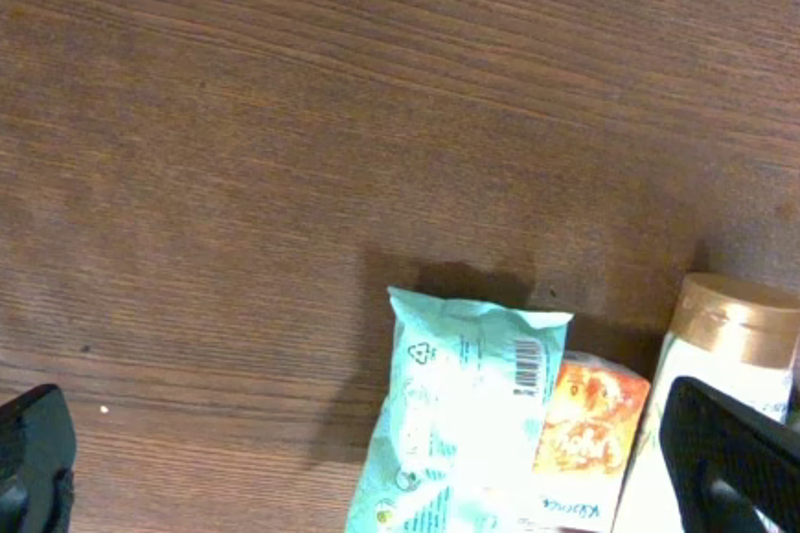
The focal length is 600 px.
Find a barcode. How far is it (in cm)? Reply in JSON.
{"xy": [526, 348], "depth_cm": 25.3}
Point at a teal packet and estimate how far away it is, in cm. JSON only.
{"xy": [477, 350], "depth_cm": 24.7}
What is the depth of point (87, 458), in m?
0.27
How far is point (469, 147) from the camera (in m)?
0.27
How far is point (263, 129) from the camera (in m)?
0.26
